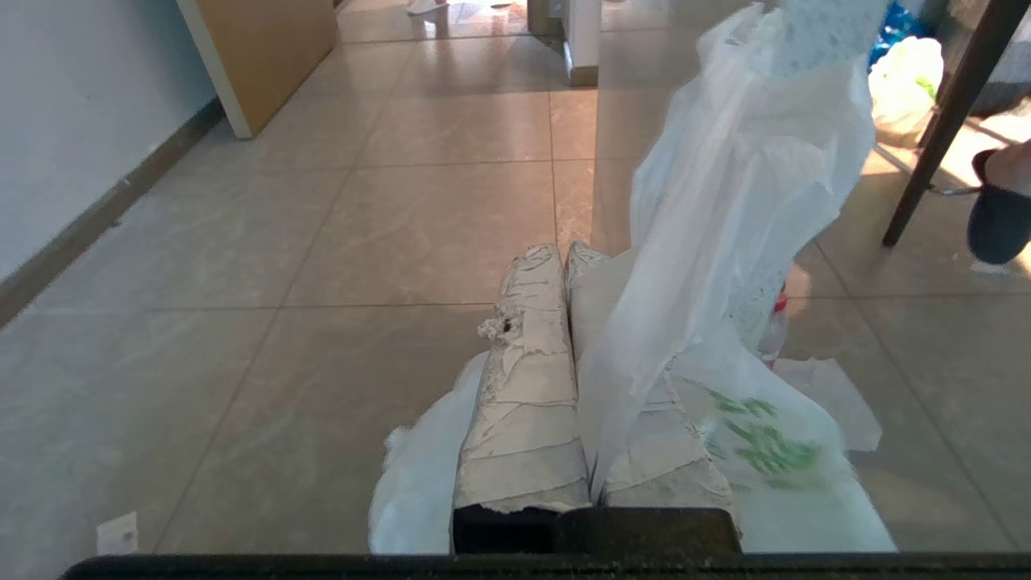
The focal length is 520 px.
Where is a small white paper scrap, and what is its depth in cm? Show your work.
Location: (116, 532)
Endpoints: (97, 534), (138, 532)
Size in the image = sqrt((138 - 97)**2 + (534 - 532)**2) = 41 px
Real size ~ 6.1 cm
Distance from the camera = focal length * real size / size in the image = 520 * 6.1 / 41 = 77.4 cm
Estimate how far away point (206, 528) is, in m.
0.778
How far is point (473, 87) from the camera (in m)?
2.019
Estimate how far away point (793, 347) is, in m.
1.004
